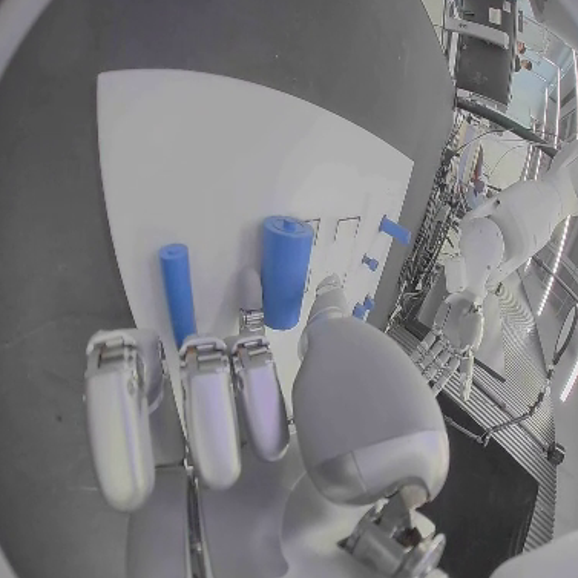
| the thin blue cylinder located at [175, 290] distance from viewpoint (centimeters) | 9 |
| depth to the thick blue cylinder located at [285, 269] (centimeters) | 12 |
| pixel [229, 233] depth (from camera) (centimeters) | 12 |
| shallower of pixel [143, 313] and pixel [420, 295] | pixel [143, 313] |
